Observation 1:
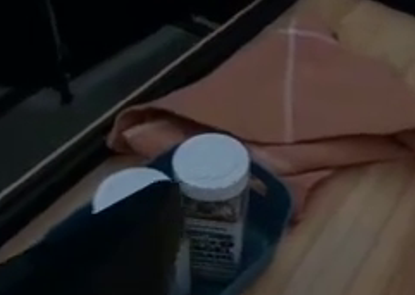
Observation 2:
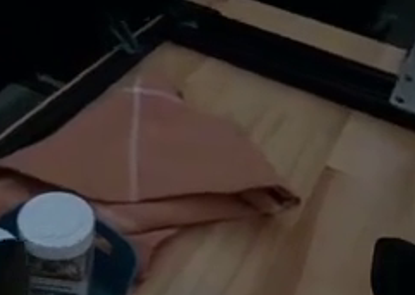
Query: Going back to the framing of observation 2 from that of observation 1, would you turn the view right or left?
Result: right
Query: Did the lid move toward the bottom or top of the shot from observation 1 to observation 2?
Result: bottom
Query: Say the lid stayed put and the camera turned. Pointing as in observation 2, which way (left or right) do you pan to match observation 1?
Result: left
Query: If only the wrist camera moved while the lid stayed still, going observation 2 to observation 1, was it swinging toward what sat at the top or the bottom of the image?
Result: the bottom
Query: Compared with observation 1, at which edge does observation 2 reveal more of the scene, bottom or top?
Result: top
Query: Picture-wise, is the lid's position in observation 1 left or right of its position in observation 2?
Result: right
